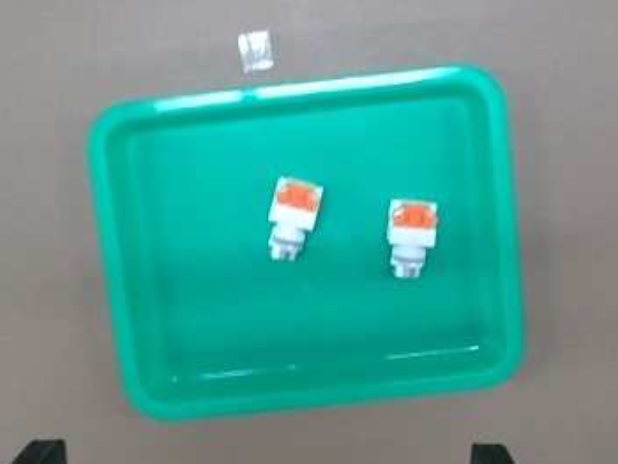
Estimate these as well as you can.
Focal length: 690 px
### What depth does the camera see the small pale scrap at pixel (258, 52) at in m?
0.565

